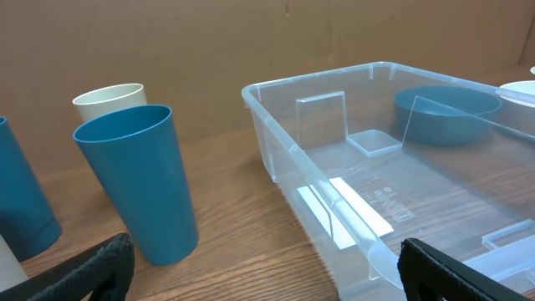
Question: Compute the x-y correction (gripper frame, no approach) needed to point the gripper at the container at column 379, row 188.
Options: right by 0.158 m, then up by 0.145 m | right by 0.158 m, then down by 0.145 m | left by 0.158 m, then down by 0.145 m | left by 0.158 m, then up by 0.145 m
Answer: right by 0.158 m, then down by 0.145 m

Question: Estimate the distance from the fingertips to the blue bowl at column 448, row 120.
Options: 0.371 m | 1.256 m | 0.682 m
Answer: 0.371 m

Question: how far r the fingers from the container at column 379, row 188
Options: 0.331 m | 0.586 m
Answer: 0.331 m

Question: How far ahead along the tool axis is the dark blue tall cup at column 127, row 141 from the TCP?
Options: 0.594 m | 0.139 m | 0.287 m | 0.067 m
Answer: 0.139 m

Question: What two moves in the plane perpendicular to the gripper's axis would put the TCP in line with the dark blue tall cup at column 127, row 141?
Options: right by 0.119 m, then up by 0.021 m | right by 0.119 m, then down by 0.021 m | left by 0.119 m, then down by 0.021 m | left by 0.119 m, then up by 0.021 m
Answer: left by 0.119 m, then down by 0.021 m

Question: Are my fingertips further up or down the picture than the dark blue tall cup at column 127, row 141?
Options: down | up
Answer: down

